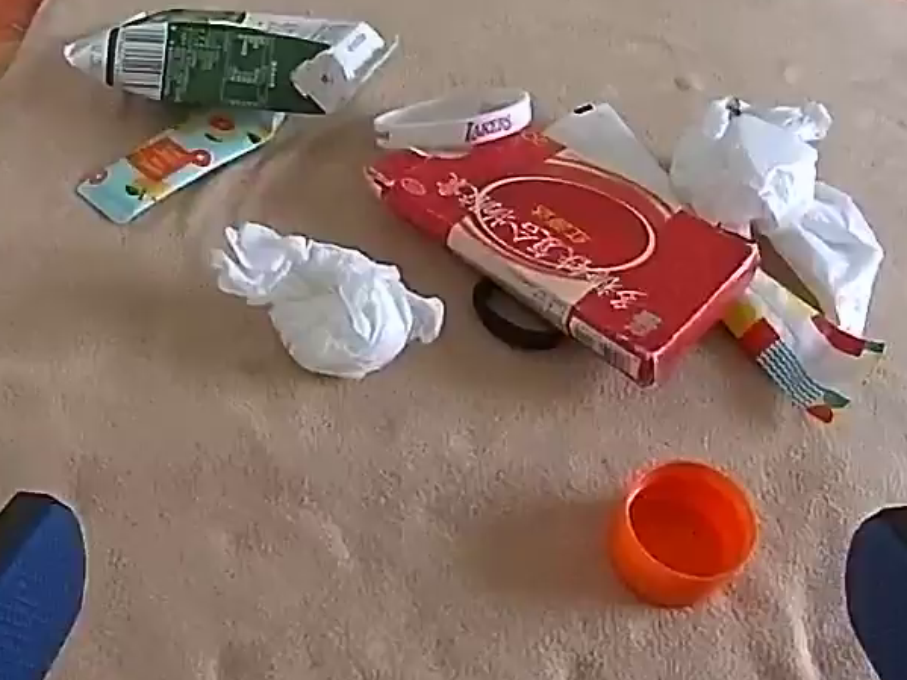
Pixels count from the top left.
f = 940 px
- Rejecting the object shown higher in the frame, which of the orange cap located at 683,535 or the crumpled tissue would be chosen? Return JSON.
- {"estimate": "the orange cap"}
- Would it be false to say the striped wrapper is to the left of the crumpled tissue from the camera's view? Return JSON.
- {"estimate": "yes"}
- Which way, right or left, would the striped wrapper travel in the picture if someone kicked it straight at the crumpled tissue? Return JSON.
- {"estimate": "left"}
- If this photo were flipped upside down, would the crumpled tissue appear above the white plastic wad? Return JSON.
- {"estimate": "yes"}
